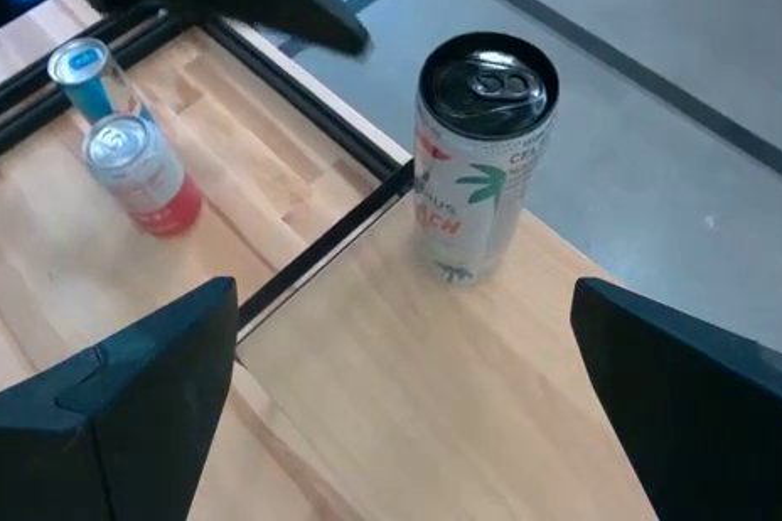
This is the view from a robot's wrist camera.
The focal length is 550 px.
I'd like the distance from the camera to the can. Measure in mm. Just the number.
214
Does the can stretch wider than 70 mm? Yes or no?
no
